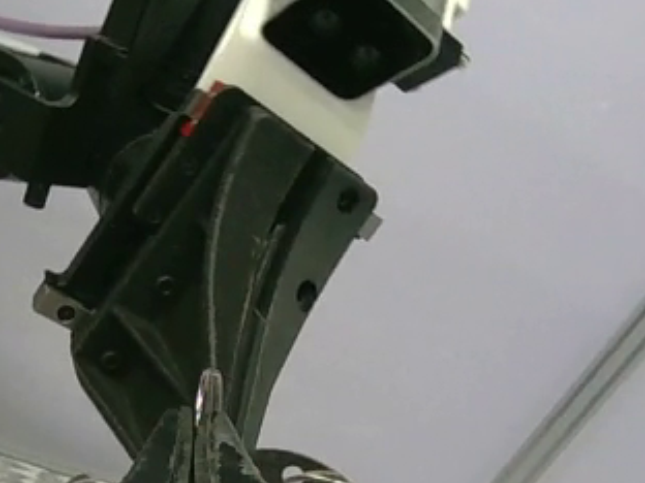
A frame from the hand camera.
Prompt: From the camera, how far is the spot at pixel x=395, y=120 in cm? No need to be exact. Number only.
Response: 82

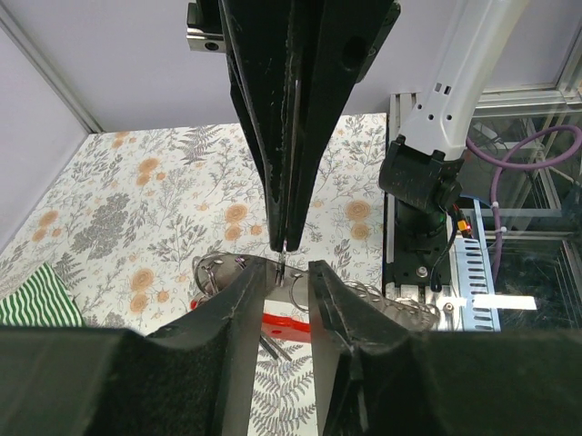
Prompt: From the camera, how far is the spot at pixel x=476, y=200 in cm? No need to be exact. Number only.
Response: 52

